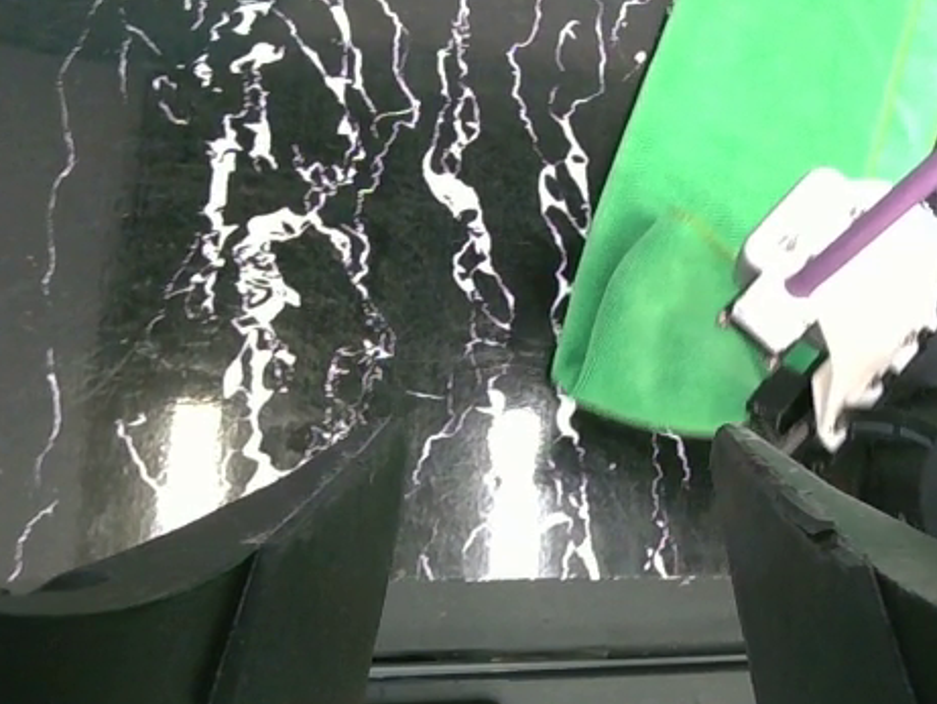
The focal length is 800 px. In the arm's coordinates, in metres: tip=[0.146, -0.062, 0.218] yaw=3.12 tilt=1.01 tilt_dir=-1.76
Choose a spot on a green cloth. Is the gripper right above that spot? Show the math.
Green cloth: pixel (818, 29)
Spot straight below the gripper: (439, 446)
Gap right in the image ≈ 0.194 m
Gap up in the image ≈ 0.224 m
Image right, in the arm's axes = (cos(yaw), sin(yaw)) = (cos(3.12), sin(3.12)) = (-1.000, 0.022)
Image up, in the arm's axes = (-sin(yaw), cos(yaw)) = (-0.022, -1.000)
Move = gap right × image right + gap up × image up = 0.194 × (-1.000, 0.022) + 0.224 × (-0.022, -1.000) = (-0.199, -0.220) m
Goal = tip + move = (0.146, -0.062) + (-0.199, -0.220) = (-0.053, -0.282) m
Distance to move = √((-0.199)² + (-0.220)²) = 0.297 m
Lined up (within 0.02 m)? 0.297 ≥ 0.02, so no
